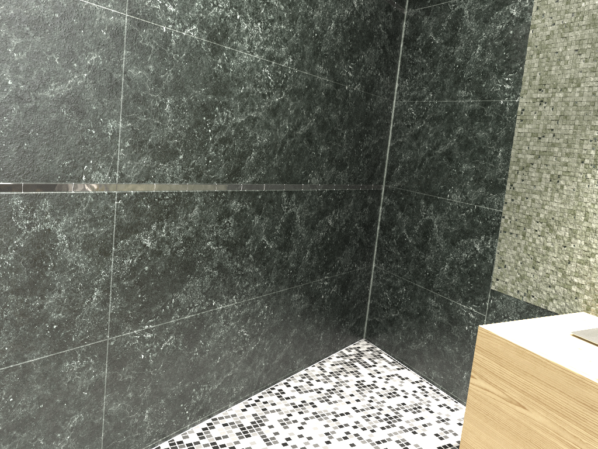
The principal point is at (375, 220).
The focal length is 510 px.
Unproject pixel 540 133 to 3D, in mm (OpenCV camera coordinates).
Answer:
(774, -411, 2392)

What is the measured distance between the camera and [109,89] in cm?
164

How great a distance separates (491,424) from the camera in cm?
176

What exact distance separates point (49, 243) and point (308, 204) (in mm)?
1319

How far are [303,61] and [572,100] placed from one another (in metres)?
1.25

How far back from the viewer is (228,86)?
6.80ft

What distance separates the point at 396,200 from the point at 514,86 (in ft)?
3.56

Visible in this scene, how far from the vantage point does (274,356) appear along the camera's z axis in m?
2.67

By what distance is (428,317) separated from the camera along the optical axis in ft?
9.86

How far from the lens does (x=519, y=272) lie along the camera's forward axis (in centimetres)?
247

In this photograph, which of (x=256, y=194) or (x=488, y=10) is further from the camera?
(x=488, y=10)

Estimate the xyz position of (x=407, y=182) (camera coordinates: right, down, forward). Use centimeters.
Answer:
(20, -24, 320)

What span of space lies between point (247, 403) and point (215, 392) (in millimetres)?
230

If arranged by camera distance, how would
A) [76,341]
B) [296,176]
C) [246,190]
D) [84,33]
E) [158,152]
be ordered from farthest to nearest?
[296,176] > [246,190] > [158,152] > [76,341] > [84,33]

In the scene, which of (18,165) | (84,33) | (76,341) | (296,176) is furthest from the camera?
(296,176)

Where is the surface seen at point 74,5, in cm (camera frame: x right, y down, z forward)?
(-89, -63, 150)

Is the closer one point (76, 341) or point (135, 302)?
point (76, 341)

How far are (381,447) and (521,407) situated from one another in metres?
0.86

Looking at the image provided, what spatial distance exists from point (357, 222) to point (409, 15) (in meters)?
1.35

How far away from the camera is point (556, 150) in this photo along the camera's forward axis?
2317 millimetres

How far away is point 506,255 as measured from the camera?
2.54 metres

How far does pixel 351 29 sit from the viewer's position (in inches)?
109

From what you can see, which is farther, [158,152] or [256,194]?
[256,194]
